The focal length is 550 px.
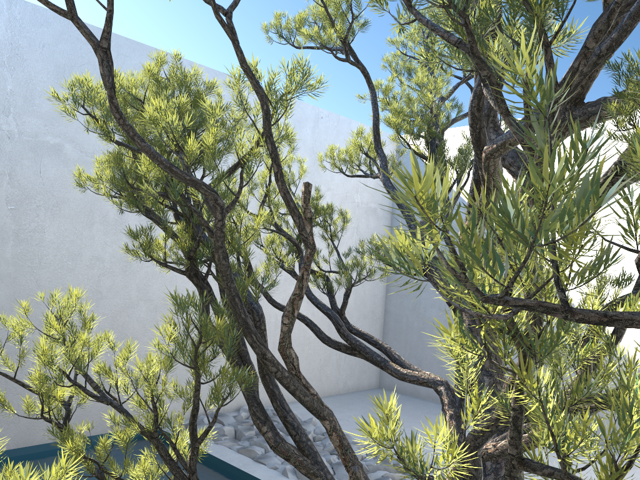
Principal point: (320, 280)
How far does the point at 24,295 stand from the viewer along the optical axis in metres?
3.45

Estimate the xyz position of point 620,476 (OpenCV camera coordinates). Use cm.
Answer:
(22, 15, 41)

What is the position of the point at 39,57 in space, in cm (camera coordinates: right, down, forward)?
(-173, -138, 342)

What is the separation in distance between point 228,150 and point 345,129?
13.7 ft

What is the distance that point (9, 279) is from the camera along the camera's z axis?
3384 millimetres

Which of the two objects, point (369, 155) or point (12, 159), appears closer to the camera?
point (369, 155)

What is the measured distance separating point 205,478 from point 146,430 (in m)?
2.42

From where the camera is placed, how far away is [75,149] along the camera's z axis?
3610mm

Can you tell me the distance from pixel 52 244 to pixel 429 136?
257 cm

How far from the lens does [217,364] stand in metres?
4.52

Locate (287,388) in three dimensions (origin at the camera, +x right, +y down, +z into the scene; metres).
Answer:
(-0.06, 0.21, 1.07)

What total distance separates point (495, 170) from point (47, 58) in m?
3.22

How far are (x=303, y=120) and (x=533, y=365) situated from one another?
16.0 ft

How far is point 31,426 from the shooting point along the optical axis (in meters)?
3.53

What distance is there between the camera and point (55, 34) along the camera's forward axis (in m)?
3.48

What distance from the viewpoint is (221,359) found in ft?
14.9

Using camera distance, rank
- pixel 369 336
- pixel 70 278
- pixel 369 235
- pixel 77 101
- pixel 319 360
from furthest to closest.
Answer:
pixel 369 235 → pixel 319 360 → pixel 70 278 → pixel 369 336 → pixel 77 101

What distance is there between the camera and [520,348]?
0.43 meters

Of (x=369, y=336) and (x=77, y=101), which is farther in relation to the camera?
(x=369, y=336)

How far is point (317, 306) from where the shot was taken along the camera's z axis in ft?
6.25

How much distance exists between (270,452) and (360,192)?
2.93 m

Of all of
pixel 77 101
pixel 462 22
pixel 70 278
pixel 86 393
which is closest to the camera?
pixel 462 22

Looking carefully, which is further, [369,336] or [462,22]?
[369,336]
